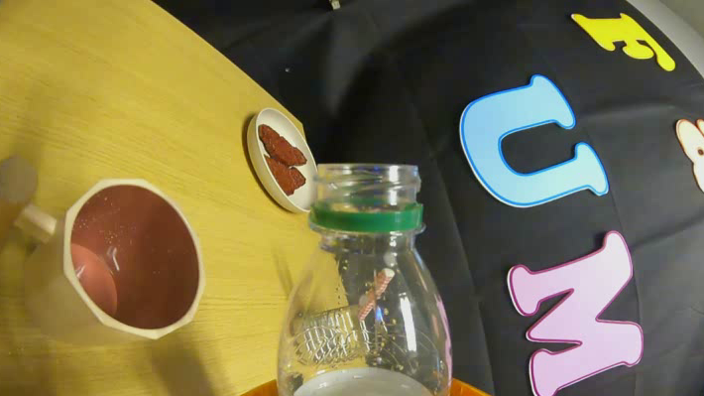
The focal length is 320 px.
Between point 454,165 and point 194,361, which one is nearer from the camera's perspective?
point 194,361

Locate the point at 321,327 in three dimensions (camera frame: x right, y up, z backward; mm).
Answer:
(-9, -42, -85)

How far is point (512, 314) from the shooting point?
522mm

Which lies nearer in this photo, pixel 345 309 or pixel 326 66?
pixel 345 309

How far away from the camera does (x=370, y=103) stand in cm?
76.6

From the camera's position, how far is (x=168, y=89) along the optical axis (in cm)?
39.0

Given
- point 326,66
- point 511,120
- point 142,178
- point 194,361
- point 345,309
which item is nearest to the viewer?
point 345,309

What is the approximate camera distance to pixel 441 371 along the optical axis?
86 mm

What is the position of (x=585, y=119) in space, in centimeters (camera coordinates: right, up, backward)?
(52.5, 23.2, -58.8)

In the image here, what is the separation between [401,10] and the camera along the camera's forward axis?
83.4cm

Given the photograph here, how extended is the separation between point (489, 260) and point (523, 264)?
0.224ft

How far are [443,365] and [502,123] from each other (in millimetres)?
679

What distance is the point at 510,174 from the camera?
0.606m

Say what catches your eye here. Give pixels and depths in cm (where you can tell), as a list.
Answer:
- small round white coaster [282, 159]: 58.6 cm
- black cloth wall [417, 52]: 77.8 cm
- clear plastic bottle [363, 339]
- wooden table [70, 71]
- cream cup [130, 270]

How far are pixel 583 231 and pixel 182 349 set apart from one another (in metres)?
0.685

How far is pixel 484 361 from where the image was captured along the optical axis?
507mm

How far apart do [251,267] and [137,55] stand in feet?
1.292

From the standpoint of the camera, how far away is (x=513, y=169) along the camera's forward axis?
1.990ft
